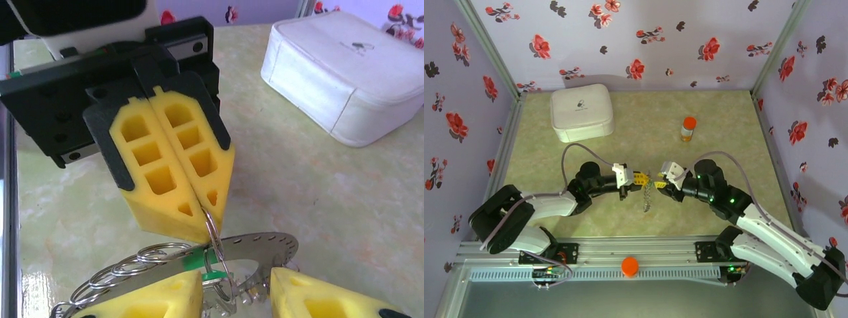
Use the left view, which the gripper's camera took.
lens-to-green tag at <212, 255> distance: 11.2 cm.
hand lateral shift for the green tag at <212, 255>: Left by 1.0 cm.
